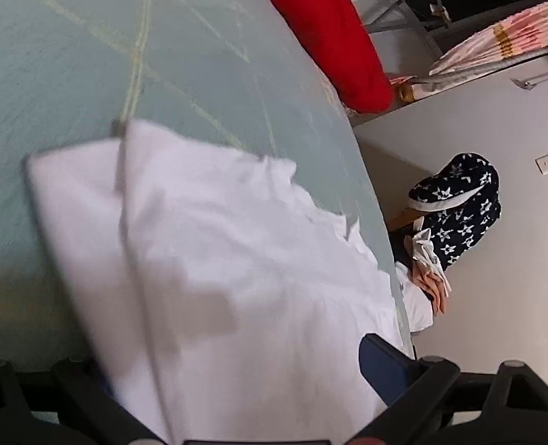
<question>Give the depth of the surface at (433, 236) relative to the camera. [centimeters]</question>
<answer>Approximately 141.0cm.</answer>
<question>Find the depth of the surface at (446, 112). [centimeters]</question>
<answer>180.6cm, roughly.</answer>
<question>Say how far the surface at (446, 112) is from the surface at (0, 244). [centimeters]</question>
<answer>About 207.7cm, straight-line.</answer>
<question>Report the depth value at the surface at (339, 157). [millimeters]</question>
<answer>It's 589mm away.</answer>
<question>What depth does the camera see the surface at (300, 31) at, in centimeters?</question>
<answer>Roughly 72.0cm from the viewpoint.</answer>
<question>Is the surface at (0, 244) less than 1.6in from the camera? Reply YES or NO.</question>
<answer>NO</answer>
